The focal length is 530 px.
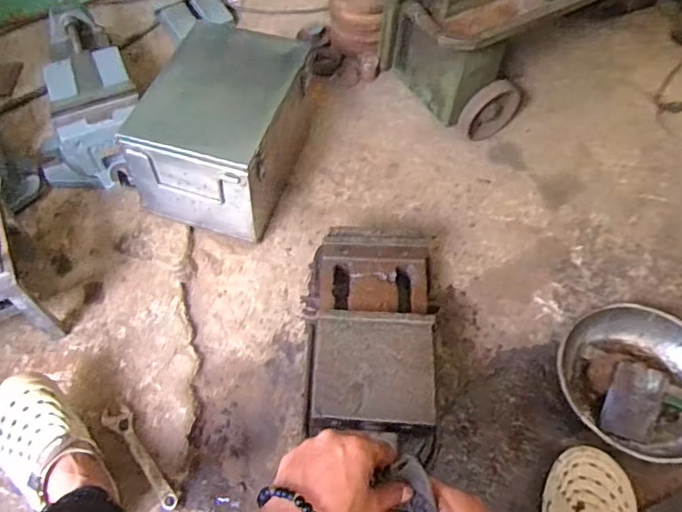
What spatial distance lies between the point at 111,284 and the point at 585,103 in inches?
45.19

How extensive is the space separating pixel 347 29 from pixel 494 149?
1.487ft

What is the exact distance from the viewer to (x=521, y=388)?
936 mm

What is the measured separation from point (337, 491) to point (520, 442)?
0.60m

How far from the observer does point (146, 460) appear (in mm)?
842

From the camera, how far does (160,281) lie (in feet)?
3.34

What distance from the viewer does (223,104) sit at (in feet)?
3.29

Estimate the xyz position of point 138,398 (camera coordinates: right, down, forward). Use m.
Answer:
(-0.358, 0.253, 0.898)

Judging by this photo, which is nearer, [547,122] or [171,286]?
[171,286]

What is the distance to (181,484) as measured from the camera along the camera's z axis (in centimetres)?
83.6

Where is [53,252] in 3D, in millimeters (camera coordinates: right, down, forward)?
(-627, -7, 1106)

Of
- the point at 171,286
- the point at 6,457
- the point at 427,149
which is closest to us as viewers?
the point at 6,457

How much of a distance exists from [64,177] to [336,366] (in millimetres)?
757

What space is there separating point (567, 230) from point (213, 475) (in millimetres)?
826

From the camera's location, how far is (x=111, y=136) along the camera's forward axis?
3.389 ft

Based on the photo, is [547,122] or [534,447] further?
[547,122]

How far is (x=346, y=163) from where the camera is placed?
3.943 feet

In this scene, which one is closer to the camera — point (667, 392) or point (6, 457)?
point (6, 457)

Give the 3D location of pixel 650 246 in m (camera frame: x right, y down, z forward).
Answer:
(0.592, -0.014, 1.097)

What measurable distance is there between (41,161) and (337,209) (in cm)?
71.5

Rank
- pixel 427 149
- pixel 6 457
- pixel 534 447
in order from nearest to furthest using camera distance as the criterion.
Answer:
pixel 6 457, pixel 534 447, pixel 427 149

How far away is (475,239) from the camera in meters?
1.10

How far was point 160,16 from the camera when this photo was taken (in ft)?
4.55
